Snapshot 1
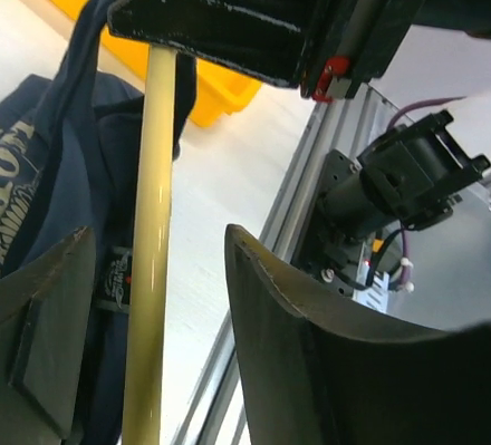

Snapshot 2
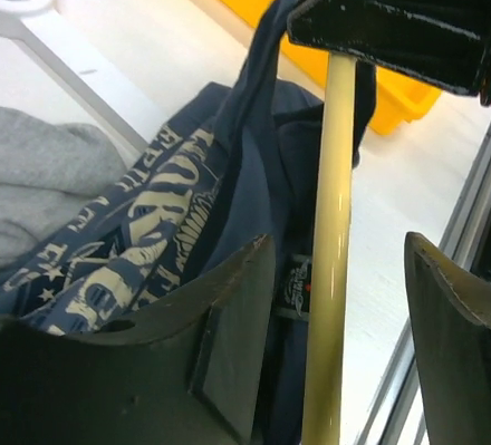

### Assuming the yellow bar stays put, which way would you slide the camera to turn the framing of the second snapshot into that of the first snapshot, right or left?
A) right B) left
A

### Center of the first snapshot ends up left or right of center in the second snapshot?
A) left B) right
B

